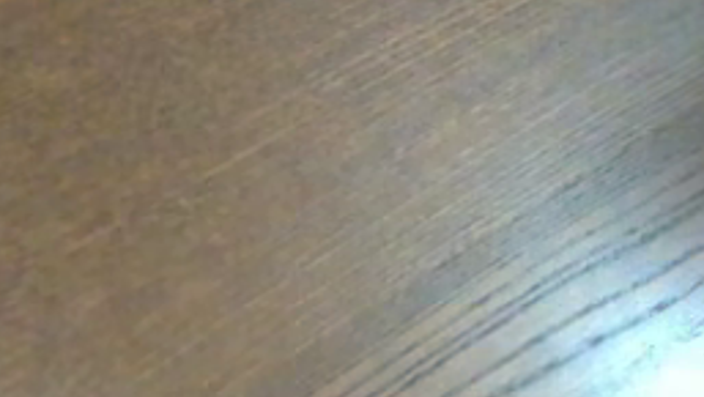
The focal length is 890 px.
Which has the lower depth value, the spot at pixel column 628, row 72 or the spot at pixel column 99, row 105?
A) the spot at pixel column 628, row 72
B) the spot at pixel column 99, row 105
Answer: B)
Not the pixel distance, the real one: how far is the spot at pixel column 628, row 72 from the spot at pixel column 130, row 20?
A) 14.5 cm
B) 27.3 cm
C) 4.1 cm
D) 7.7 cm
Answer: A)
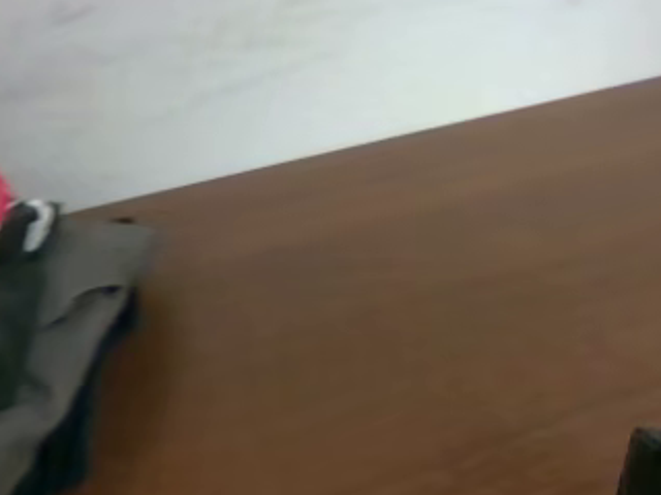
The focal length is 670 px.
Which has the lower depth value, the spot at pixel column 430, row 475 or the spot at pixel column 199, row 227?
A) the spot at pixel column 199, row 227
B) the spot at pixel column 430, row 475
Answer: B)
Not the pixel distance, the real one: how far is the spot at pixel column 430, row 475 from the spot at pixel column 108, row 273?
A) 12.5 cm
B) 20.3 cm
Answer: B)
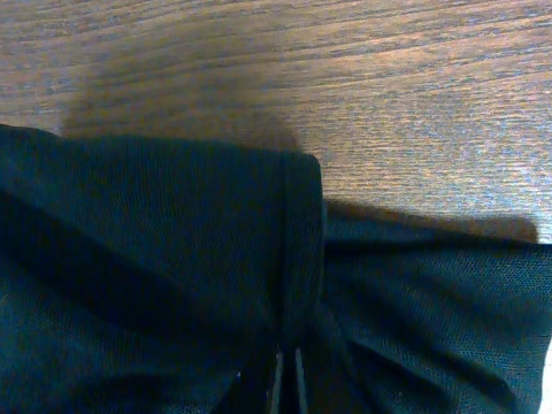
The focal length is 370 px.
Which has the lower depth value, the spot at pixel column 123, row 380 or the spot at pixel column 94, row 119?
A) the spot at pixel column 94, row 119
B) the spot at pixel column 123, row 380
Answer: B)
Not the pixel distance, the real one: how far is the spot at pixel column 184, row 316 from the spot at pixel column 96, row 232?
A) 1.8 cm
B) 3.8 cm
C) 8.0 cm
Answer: B)
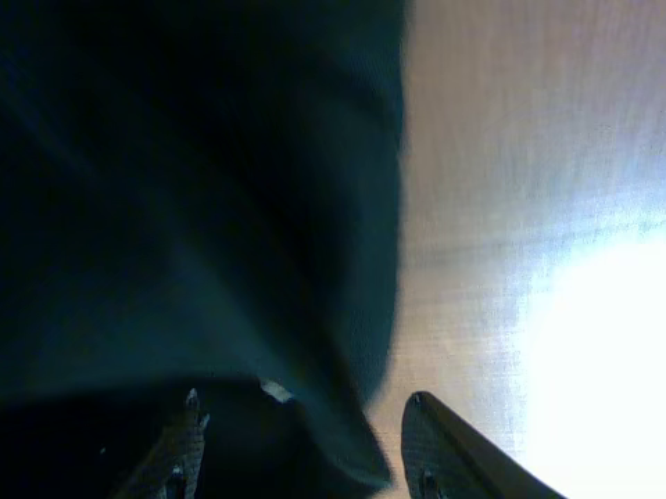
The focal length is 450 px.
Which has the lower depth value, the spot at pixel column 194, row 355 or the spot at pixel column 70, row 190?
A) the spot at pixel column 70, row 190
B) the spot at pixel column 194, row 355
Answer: A)
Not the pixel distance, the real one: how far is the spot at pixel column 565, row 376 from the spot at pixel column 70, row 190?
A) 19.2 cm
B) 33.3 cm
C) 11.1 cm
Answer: A)
